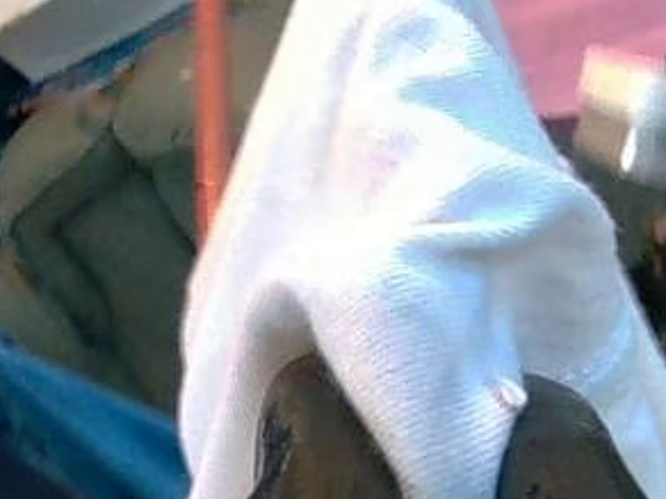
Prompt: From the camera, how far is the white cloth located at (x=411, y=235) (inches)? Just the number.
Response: 3.3

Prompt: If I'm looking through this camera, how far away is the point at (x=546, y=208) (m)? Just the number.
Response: 0.093

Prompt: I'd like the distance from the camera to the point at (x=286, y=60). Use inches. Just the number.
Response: 5.3

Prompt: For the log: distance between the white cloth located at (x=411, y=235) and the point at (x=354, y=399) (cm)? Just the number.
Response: 1.7

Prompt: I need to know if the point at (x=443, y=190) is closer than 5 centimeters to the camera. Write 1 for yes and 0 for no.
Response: 0

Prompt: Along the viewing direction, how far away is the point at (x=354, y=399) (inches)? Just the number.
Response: 2.9

